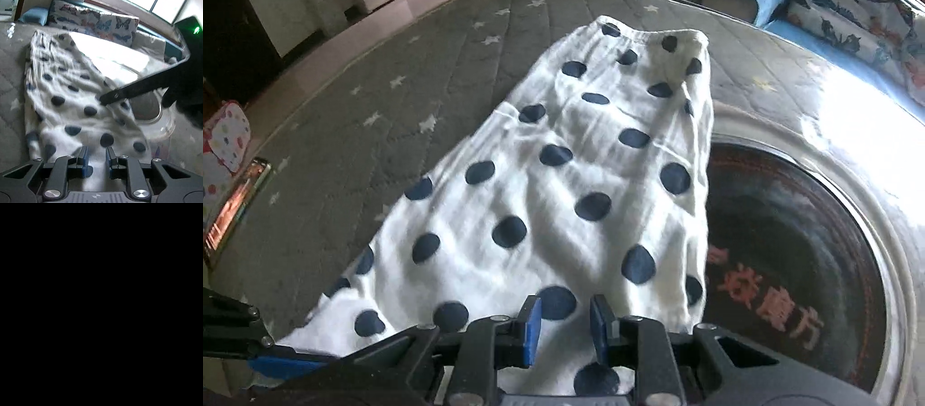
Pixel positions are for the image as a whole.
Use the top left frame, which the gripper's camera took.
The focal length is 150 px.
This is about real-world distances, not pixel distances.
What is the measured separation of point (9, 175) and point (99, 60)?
16.05 inches

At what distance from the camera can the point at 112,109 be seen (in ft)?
0.852

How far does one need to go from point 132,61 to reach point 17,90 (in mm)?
449

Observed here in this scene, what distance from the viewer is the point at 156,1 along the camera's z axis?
8.214 feet

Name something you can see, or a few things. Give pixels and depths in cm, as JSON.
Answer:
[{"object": "green light", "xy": [196, 30], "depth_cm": 15.1}]

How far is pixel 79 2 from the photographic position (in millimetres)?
1725

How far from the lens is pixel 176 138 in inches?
11.84

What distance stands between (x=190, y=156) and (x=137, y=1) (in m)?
3.096

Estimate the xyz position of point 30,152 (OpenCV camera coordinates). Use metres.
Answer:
(-0.077, 0.054, 0.147)

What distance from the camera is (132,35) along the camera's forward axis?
77.37 inches

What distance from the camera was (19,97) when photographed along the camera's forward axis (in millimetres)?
215

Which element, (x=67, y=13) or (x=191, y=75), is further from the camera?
(x=67, y=13)

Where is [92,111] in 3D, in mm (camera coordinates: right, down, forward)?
(-14, 15, 232)

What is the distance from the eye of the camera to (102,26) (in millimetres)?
1787

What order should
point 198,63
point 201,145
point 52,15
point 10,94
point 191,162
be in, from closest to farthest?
point 198,63 → point 10,94 → point 191,162 → point 201,145 → point 52,15

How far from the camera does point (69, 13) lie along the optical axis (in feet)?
5.163

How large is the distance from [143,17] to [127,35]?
106.5 cm

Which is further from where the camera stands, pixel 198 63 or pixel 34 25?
pixel 34 25
